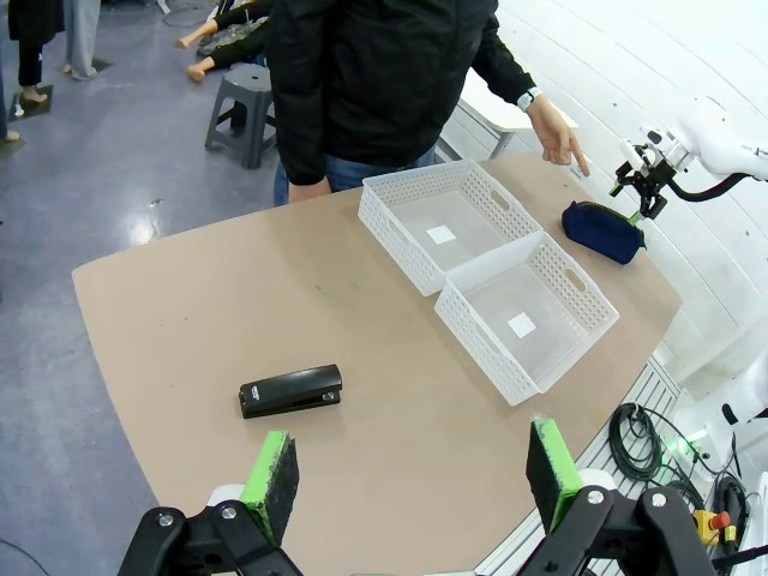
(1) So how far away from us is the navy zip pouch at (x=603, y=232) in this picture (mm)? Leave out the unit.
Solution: 888
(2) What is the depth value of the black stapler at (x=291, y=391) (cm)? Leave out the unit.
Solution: 46.4
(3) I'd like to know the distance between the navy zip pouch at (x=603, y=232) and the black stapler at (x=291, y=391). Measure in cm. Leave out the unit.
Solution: 77.2
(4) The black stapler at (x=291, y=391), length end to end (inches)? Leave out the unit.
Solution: 4.6
